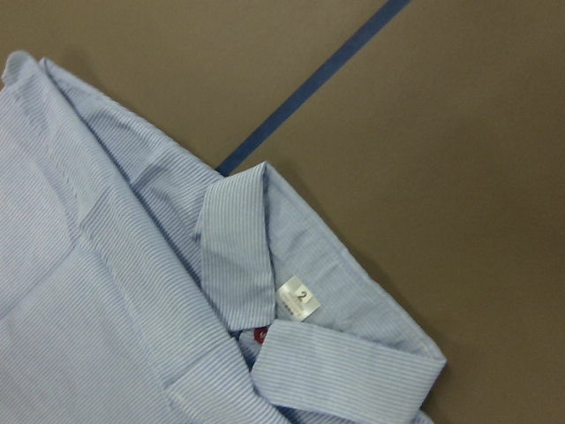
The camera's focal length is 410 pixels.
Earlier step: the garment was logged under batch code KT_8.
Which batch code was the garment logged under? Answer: KT_8
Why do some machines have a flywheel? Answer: A flywheel stores spinning energy and helps keep the machine's speed steady.
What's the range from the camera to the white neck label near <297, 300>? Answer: around 26.3 centimeters
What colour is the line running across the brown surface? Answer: Dark blue
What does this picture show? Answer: A light blue and white striped garment with a collar lies on a brown surface that has a dark blue stripe across it.
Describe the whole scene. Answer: A finely striped, light blue garment is spread over the left and lower part of the view, with its collar folded and a small white label showing inside. Beneath it is a plain brown surface crossed by a dark blue diagonal line. A small dark red spot is visible near the collar.
